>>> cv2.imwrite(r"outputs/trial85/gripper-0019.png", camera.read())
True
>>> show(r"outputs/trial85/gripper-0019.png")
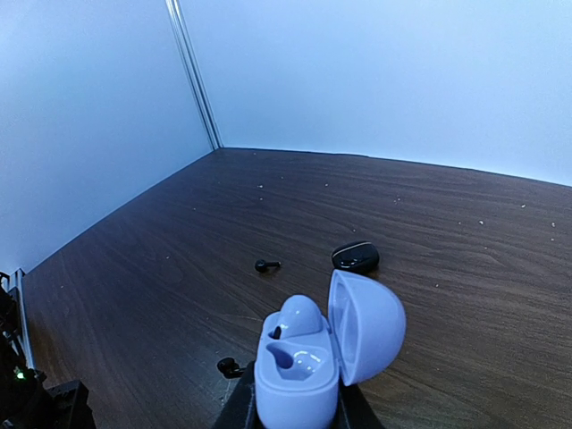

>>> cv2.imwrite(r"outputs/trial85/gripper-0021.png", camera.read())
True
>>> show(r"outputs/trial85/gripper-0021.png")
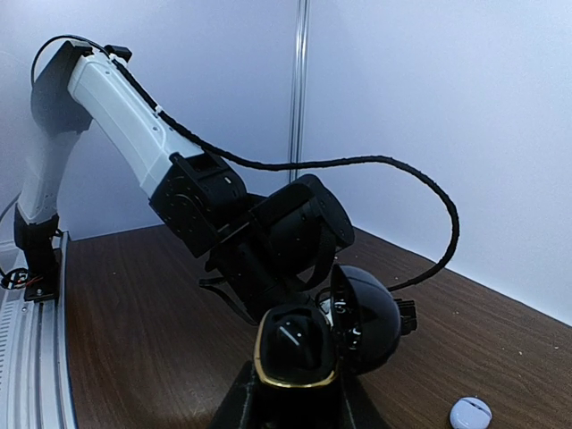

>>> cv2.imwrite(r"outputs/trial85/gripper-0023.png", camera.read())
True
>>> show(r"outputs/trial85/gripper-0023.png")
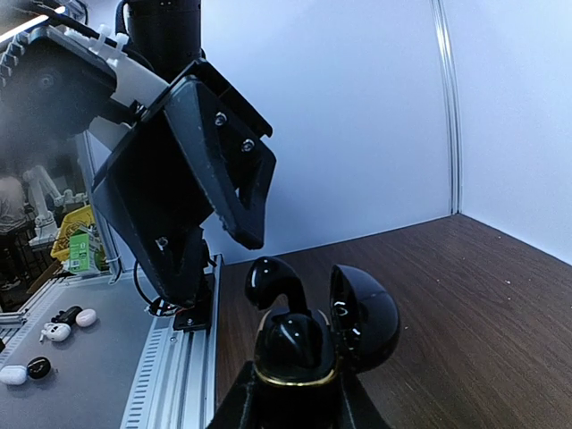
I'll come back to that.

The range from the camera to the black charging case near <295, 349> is 76 mm.
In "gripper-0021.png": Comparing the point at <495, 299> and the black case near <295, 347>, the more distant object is the point at <495, 299>.
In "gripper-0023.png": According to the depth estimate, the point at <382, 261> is 632 mm from the camera.
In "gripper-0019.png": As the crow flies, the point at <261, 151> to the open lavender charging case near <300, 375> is 767 mm.
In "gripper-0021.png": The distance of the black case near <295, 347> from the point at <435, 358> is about 384 mm.
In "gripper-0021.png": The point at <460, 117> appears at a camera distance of 558 mm.
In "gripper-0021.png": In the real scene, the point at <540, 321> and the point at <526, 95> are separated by 427 mm, point to point.
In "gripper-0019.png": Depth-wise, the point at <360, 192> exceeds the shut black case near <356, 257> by 164 mm.
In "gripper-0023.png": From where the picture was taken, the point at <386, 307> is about 97 mm away.
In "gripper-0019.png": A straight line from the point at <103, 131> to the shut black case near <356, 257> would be 725 mm long.
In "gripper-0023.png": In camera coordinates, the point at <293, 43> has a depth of 669 mm.
